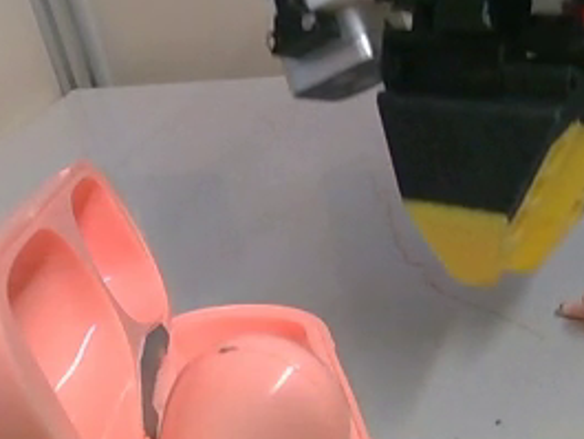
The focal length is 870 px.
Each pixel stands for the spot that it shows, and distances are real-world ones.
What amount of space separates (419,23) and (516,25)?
0.029 meters

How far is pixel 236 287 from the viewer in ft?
1.452

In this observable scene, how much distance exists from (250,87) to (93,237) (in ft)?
2.088

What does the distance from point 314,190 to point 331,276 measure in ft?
0.331

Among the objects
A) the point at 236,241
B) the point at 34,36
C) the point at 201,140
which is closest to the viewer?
the point at 236,241

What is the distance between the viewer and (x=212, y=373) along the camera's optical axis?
7.7 centimetres

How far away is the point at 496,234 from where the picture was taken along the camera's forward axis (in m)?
0.264

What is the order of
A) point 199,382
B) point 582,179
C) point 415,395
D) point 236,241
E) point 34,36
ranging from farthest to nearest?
1. point 34,36
2. point 236,241
3. point 415,395
4. point 582,179
5. point 199,382

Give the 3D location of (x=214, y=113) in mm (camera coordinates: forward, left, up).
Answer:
(677, 61, 83)

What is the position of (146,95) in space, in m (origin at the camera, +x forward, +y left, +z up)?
(0.751, 0.127, 0.108)

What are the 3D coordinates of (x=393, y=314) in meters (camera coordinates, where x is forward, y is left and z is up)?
(0.395, -0.045, -0.043)

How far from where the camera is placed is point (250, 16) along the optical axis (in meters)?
0.774

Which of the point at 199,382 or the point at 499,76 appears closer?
the point at 199,382

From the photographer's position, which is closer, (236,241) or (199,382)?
(199,382)

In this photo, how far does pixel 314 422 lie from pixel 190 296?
37.5 centimetres

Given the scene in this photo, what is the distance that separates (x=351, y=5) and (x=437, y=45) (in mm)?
56

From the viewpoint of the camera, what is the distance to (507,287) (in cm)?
39.4

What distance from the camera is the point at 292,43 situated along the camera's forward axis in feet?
1.045

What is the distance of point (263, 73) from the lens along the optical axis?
0.796 m

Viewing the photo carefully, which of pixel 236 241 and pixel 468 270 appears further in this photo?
pixel 236 241

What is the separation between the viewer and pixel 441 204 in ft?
0.886

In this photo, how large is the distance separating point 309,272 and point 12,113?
46.5 centimetres

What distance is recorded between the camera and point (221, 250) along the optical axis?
1.580 ft
